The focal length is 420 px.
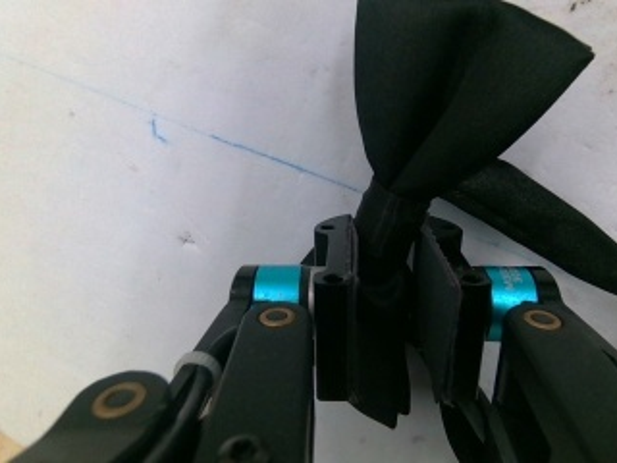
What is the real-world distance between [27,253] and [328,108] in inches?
4.44

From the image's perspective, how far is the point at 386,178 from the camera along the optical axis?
0.263 ft

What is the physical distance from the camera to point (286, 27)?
11.3 cm

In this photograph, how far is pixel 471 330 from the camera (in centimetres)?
7.1

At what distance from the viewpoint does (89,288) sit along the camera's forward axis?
143mm

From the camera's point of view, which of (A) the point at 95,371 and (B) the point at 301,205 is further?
(A) the point at 95,371

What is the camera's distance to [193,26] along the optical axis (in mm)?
120

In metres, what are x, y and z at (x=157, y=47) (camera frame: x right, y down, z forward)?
(-0.043, -0.053, 0.124)

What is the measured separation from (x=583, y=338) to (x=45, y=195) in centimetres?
15.4

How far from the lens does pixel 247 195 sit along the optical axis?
0.123 metres

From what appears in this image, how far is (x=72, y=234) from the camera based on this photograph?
0.142 meters

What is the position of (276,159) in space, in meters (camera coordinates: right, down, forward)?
(-0.009, -0.020, 0.119)

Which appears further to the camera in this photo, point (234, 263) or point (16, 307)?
point (16, 307)

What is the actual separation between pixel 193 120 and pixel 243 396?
0.091 metres

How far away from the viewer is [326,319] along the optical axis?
74mm

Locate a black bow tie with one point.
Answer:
(459, 87)

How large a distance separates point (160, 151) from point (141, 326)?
0.057 meters
